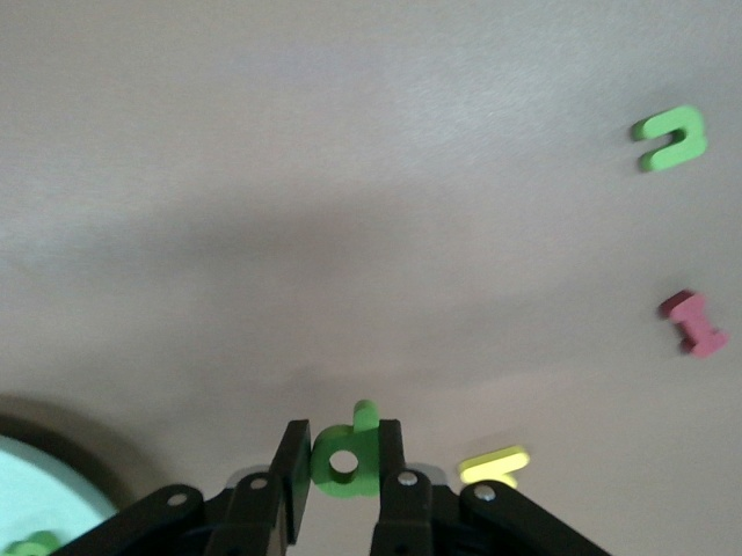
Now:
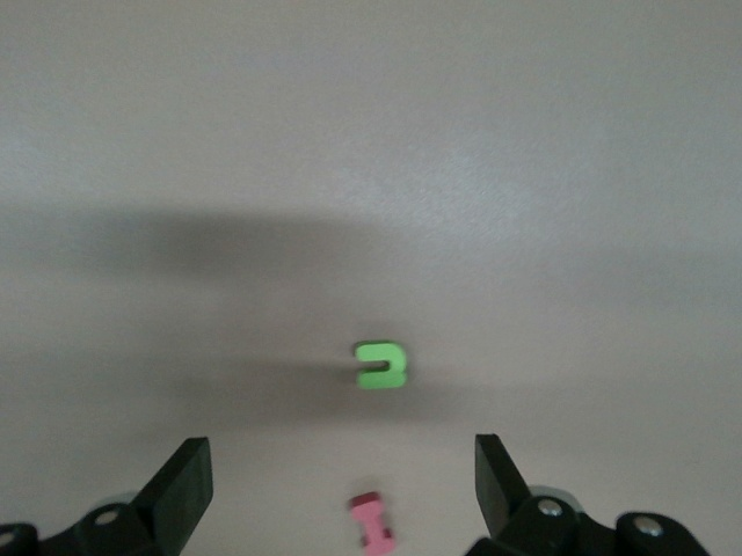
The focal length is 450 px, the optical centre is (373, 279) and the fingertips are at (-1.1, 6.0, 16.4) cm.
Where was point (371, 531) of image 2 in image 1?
[697, 329]
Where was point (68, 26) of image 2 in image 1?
out of view
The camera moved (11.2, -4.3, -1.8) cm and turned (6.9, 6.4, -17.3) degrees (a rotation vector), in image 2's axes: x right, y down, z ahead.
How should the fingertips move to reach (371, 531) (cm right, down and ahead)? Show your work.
Match in image 1: (697, 329)
Lens distortion: small
Corrected for the turn = (697, 329) rotated by (-6.9, -6.4, 17.3) degrees = (600, 463)
Shift in x = 600 - 371 = 229 px
Pixels from centre = 600 - 373 = 227 px
Depth = (focal length · move right - pixels from centre · move ahead) / shift = (450 · 11.2 - 227 · (-1.8)) / 229 = (5040 - (-408.6)) / 229 = 5448.6 / 229 = 23.8 cm
Right of the camera = (x - centre x) · depth / focal length = (371 - 373) · 23.8 / 450 = -0.1 cm
Down from the camera = (y - centre y) · depth / focal length = (531 - 279) · 23.8 / 450 = 13.3 cm
Offset = (right, down, depth) - fingertips = (-0.1, 13.3, 23.8) - (-1.1, 6.0, 16.4) = (1.0, 7.3, 7.4) cm
If I closed now, would that point be between the fingertips? no
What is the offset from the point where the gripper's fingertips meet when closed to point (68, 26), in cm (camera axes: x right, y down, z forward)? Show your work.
Match in image 1: out of view, so can't triangulate
Depth by eye ≈ 20.4 cm
Right of the camera ≈ -14.0 cm
Down from the camera ≈ -11.7 cm
Offset = (right, down, depth) - fingertips = (-14.0, -11.7, 20.4) - (-1.1, 6.0, 16.4) = (-12.9, -17.7, 4.0) cm
If I closed now, would that point be between the fingertips? no
